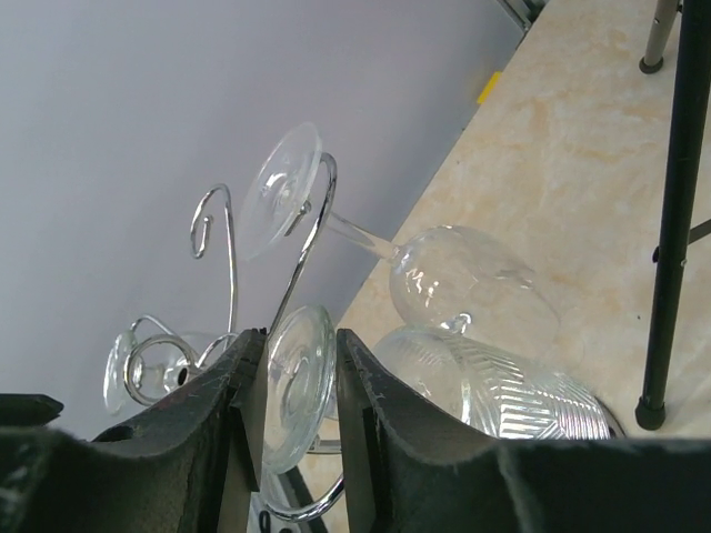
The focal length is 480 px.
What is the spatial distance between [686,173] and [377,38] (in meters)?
0.453

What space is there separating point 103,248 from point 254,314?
0.756 feet

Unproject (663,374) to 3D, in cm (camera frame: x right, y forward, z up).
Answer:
(20.6, 34.0, -7.3)

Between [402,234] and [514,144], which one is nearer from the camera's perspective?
[514,144]

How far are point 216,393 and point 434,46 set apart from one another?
660mm

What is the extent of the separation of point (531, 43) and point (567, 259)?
309 mm

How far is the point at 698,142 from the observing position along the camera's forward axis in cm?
24.5

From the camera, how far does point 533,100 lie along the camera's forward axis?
588mm

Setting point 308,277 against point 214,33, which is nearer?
point 214,33

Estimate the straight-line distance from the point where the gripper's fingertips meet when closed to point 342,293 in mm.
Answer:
610

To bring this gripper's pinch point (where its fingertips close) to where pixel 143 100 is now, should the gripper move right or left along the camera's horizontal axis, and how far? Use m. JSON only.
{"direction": "left", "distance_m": 0.219}

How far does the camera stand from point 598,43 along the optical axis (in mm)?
550

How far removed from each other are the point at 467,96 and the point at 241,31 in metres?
0.336

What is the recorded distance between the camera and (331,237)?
70.4 cm

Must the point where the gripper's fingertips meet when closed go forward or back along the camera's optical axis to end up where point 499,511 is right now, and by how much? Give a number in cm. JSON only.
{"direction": "back", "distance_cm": 11.5}

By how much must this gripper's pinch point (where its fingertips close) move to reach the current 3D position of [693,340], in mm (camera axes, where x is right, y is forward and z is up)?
(273, 238, -35)

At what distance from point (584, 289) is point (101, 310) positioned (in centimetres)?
55.7

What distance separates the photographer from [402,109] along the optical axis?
0.669 meters

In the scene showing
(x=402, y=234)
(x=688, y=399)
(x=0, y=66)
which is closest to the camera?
(x=688, y=399)

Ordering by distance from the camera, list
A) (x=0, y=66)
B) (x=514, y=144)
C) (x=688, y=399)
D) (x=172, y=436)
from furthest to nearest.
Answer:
(x=514, y=144) → (x=0, y=66) → (x=688, y=399) → (x=172, y=436)

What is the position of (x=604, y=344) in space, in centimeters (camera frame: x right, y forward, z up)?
(21.2, 42.9, -6.7)

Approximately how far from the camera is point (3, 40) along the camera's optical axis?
1.433 ft

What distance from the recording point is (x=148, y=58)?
501mm

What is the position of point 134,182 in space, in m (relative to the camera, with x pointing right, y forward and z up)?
(-0.263, 0.549, 0.100)

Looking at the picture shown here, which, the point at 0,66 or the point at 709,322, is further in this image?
the point at 0,66

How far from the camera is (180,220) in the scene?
1.945 ft

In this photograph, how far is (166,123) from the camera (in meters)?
0.538
